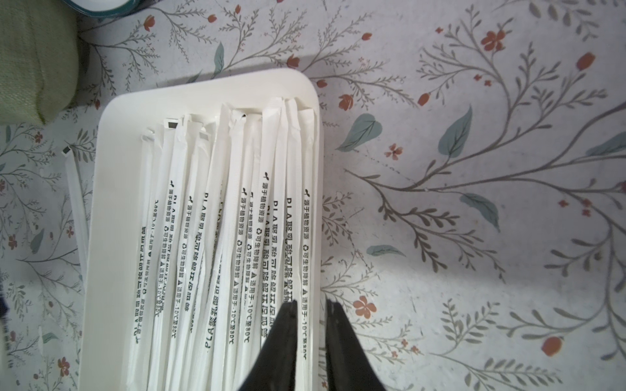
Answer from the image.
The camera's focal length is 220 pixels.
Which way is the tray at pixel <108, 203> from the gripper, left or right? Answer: left
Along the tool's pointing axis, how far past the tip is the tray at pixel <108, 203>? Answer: 3.8 inches
